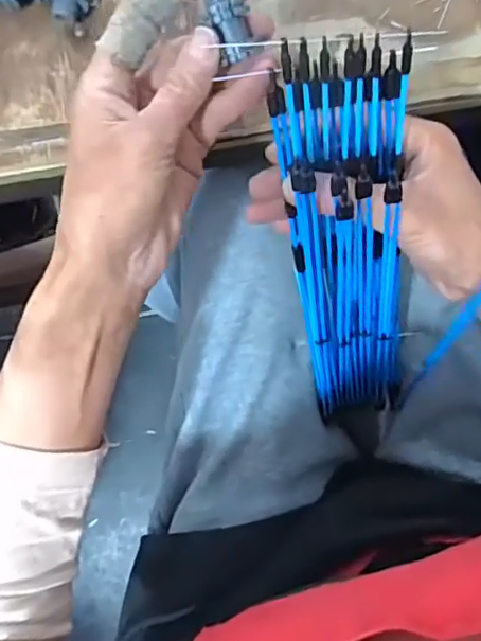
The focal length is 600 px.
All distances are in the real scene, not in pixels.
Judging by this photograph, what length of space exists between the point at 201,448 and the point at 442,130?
275 millimetres

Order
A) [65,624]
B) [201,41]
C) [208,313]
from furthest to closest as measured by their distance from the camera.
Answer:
1. [208,313]
2. [65,624]
3. [201,41]

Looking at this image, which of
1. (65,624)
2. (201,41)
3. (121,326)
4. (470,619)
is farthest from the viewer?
(65,624)

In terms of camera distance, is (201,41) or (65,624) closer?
(201,41)

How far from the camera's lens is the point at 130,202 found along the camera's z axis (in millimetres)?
264

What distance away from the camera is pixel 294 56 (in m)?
0.277

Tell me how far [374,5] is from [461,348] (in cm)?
23.7

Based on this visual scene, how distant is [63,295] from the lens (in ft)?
0.918

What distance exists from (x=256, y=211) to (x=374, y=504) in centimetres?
26.2

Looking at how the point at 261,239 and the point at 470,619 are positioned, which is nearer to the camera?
the point at 470,619

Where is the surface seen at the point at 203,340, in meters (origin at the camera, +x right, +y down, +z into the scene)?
(-0.025, 0.013, 0.437)

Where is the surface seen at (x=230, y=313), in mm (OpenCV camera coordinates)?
(-6, -7, 423)

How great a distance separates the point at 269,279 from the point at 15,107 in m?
0.195

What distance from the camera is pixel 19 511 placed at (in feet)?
1.041

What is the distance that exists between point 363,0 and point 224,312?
0.739ft

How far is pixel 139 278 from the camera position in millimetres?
292

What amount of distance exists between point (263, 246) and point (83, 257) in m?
0.166

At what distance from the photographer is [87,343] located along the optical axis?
29.7cm

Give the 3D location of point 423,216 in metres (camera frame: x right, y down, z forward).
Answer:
(0.088, -0.050, 0.278)

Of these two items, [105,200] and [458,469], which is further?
[458,469]

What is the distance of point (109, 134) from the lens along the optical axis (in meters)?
0.270

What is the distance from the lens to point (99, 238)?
0.270 m

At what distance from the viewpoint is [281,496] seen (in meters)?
0.441
